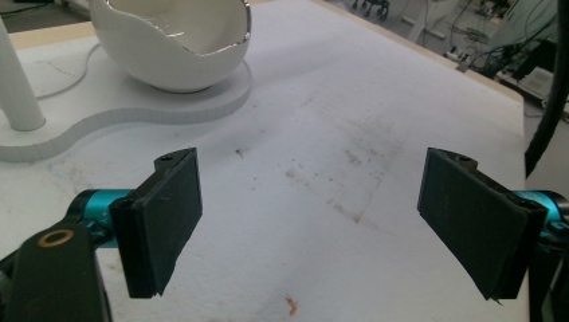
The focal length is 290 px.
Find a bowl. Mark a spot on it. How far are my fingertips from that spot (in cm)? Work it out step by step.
Where the fingertips would meet: pixel (309, 180), depth ≈ 11.4 cm
Bowl: pixel (171, 44), depth ≈ 22.5 cm
Ahead = object depth - fingertip depth = 22.5 - 11.4 = 11.1 cm
Right of the fingertips ≈ -9.8 cm
Down from the fingertips ≈ -9.8 cm
Total distance = √(ahead² + right² + down²) = √(11.1² + (-9.8)² + (-9.8)²) = 17.8 cm
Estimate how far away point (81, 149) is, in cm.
23.0
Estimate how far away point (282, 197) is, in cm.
24.4
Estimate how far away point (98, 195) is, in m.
0.080
